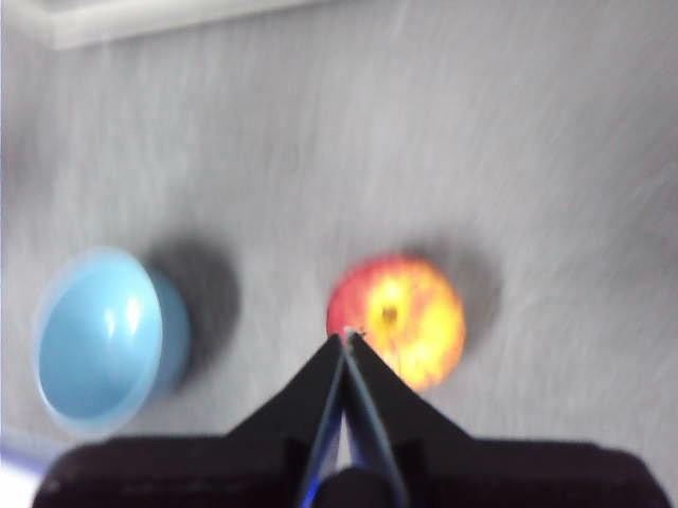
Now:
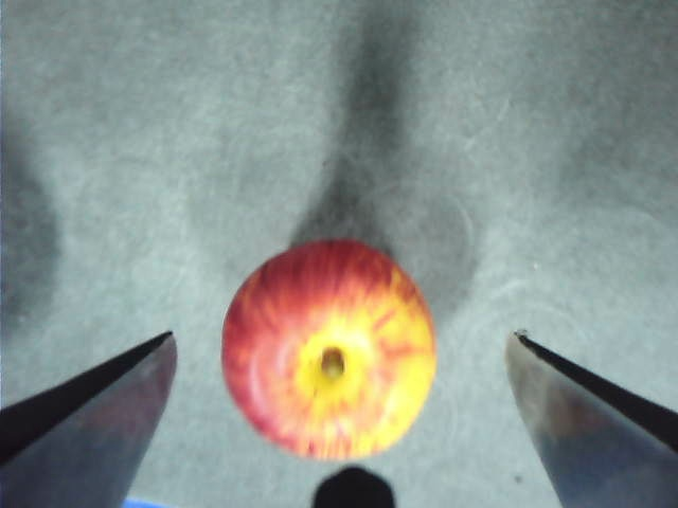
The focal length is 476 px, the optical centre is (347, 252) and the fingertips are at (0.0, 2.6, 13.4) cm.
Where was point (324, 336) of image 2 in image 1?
[381, 295]
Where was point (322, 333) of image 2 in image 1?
[380, 293]
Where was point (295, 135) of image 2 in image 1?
[378, 223]
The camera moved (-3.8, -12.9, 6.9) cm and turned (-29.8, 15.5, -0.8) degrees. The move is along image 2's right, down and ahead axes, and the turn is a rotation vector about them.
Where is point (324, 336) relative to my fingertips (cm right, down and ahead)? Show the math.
Same point in image 1: (381, 295)
Lens distortion: small
Without the rotation = (381, 295) rotated by (29.8, -15.5, 0.8) degrees = (246, 30)
Shift in y = 30 - 336 = -306 px
Pixels from centre = 30 - 252 = -222 px
Depth = (focal length * move down - pixels from centre * move ahead) / shift = (476 * (-12.9) - (-222) * 6.9) / (-306) = (-6140.4 - (-1531.8)) / (-306) = -4608.6 / (-306) = 15.1 cm
Right of the camera = (x - centre x) * depth / focal length = (324 - 347) * 15.1 / 476 = -0.7 cm
Down from the camera = (y - centre y) * depth / focal length = (336 - 252) * 15.1 / 476 = 2.7 cm
Offset = (right, down, depth) - fingertips = (-0.7, 2.7, 15.1) - (0.0, 2.6, 13.4) = (-0.7, 0.1, 1.7) cm
Between the fingers? no
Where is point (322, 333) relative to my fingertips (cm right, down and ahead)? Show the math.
Same point in image 1: (380, 293)
Lens distortion: small
Without the rotation = (380, 293) rotated by (29.8, -15.5, 0.8) degrees = (245, 27)
Shift in y = 27 - 333 = -306 px
Pixels from centre = 27 - 252 = -225 px
Depth = (focal length * move down - pixels from centre * move ahead) / shift = (476 * (-12.9) - (-225) * 6.9) / (-306) = (-6140.4 - (-1552.5)) / (-306) = -4587.9 / (-306) = 15.0 cm
Right of the camera = (x - centre x) * depth / focal length = (322 - 347) * 15.0 / 476 = -0.8 cm
Down from the camera = (y - centre y) * depth / focal length = (333 - 252) * 15.0 / 476 = 2.6 cm
Offset = (right, down, depth) - fingertips = (-0.8, 2.6, 15.0) - (0.0, 2.6, 13.4) = (-0.8, 0.0, 1.6) cm
Between the fingers? no
